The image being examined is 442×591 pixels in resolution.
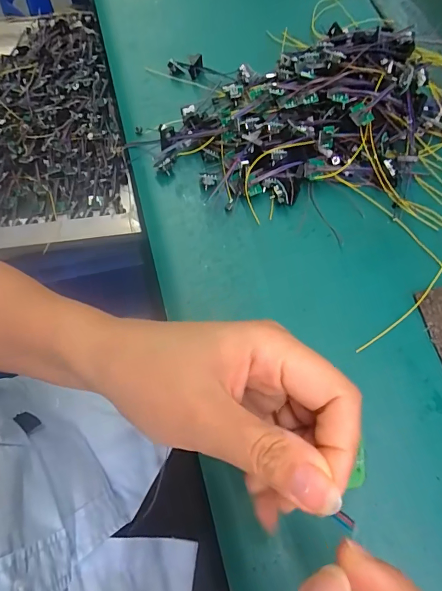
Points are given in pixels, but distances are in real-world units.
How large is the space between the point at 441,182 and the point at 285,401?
274 mm

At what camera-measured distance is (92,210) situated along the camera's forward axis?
50.1 centimetres

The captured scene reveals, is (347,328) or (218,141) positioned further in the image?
(218,141)

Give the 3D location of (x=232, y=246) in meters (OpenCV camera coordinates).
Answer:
(0.010, -0.042, 0.331)

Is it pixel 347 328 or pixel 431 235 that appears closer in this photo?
pixel 347 328

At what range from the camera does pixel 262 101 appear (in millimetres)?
348

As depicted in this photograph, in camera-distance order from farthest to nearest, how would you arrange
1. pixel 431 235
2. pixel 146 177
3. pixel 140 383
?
pixel 146 177 > pixel 431 235 > pixel 140 383

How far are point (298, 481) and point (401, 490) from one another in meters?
0.152

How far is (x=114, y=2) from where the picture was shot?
18.55 inches

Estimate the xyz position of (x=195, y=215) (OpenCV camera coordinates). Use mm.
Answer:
(-22, -71, 345)

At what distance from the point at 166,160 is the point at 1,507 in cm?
28.4

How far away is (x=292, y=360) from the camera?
15.7 centimetres

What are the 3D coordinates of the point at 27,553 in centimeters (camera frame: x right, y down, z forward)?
(-10.8, 14.4, 22.3)

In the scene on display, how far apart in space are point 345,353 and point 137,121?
29.5cm

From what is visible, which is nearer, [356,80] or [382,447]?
[382,447]

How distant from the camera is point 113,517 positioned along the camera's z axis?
32.9cm

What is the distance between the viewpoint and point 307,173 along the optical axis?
33.8cm

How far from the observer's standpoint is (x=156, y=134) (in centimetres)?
37.5

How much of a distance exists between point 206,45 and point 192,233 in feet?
1.058

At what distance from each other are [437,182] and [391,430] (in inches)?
8.77

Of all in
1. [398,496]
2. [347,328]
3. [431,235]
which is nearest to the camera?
[398,496]

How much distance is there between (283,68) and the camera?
0.351 metres

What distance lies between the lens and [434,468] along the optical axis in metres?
0.252
